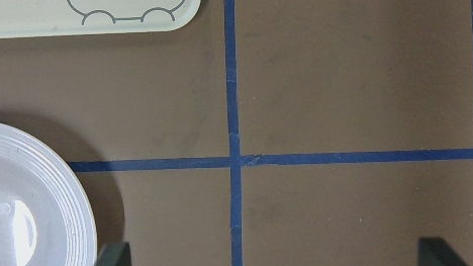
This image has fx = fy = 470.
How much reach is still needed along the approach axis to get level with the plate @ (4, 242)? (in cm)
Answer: 27.1
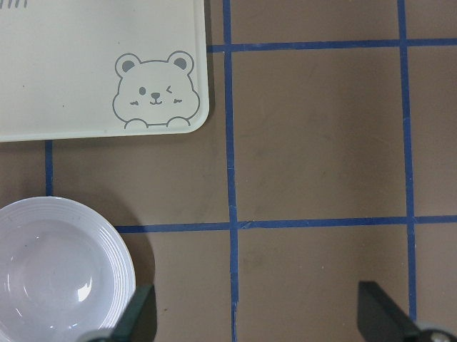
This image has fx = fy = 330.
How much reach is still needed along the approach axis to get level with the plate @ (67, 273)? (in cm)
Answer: 27.0
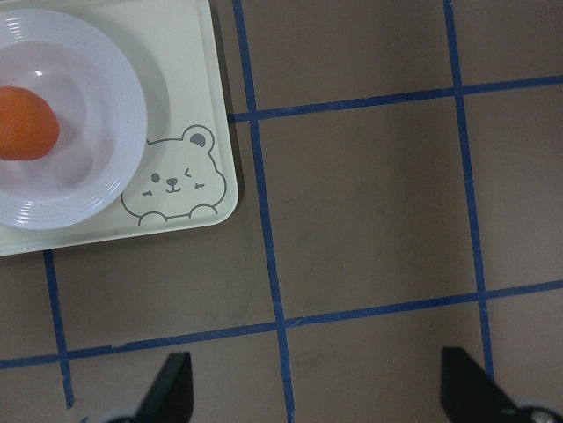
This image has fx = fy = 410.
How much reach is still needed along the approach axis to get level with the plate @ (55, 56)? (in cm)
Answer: 29.3
